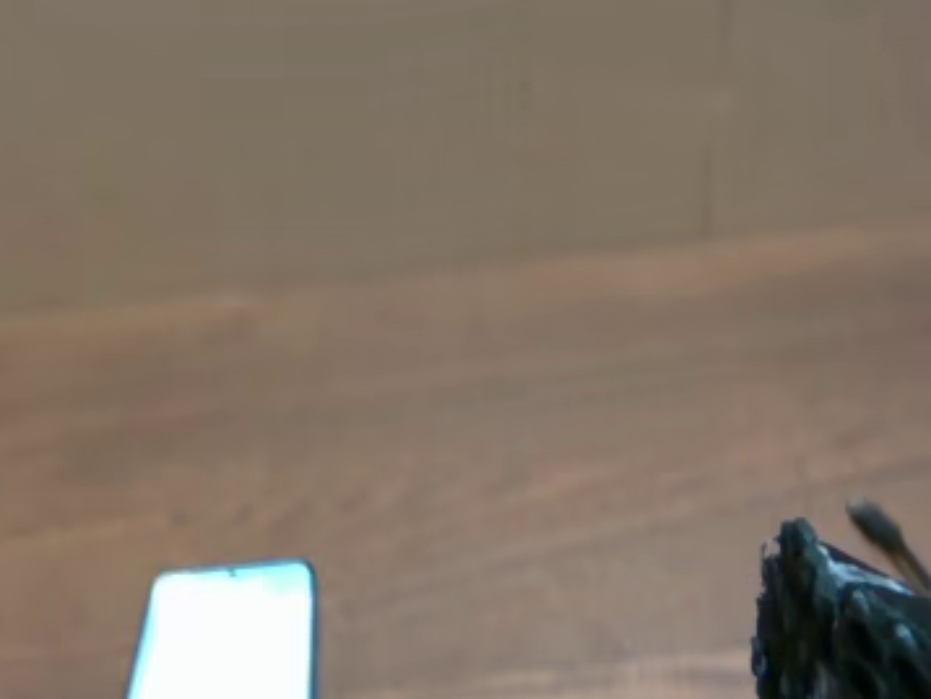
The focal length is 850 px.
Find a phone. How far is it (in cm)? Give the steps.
Position in the image: (224, 653)
Endpoints: (139, 650), (313, 650)
Apparent size = 313 − 139 = 174 px
True size ≈ 7.5 cm
Depth = focal length × true size / apparent size = 850 × 7.5 / 174 = 36.6 cm
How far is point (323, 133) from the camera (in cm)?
62.1
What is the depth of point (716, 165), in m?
0.651
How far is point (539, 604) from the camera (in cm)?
37.0
